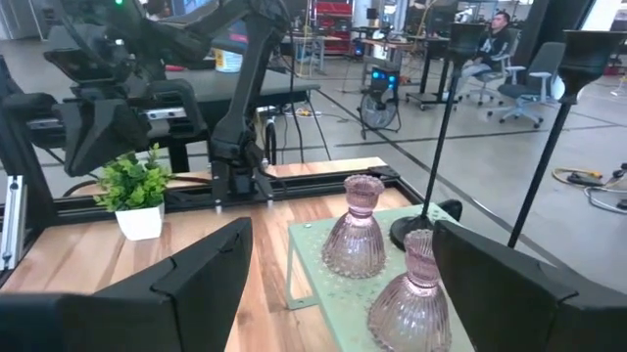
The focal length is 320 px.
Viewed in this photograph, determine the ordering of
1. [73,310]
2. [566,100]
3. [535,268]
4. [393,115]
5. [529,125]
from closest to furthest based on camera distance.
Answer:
[73,310]
[535,268]
[566,100]
[393,115]
[529,125]

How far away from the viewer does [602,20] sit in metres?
4.248

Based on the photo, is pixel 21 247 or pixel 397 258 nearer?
pixel 397 258

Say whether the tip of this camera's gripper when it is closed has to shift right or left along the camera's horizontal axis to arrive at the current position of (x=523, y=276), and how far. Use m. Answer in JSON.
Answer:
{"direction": "right", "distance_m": 0.034}

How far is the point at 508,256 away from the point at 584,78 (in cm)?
19.3

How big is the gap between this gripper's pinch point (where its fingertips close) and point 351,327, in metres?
0.192

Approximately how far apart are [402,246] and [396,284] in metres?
0.112

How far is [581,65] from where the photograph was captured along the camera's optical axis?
197 millimetres

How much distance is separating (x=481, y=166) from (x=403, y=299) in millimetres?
3109

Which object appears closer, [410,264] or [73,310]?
[73,310]

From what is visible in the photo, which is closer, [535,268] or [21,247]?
[535,268]

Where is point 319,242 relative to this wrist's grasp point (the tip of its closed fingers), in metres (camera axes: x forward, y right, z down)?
(0.256, -0.004, 0.055)

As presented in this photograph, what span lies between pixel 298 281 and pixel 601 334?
0.463 metres

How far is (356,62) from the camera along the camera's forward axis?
5.574m

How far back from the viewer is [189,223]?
0.606 metres

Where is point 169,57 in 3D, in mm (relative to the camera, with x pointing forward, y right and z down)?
(442, -200, -169)

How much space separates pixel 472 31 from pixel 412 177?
253.9 cm

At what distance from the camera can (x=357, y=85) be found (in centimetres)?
532.4

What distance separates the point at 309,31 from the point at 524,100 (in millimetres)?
3451

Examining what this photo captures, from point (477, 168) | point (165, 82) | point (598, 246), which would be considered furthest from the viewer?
point (477, 168)

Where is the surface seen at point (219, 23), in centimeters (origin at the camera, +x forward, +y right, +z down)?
(49.3, -14.5, -24.0)

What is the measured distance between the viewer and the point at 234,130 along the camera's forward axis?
60.9cm

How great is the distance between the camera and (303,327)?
41.9 cm

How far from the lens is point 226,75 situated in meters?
1.189

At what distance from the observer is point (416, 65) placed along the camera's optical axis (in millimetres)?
5173

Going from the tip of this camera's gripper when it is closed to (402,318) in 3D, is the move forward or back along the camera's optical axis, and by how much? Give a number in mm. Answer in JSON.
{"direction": "forward", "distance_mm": 134}

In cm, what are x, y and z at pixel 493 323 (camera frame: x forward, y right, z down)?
(7.6, 4.3, 3.5)
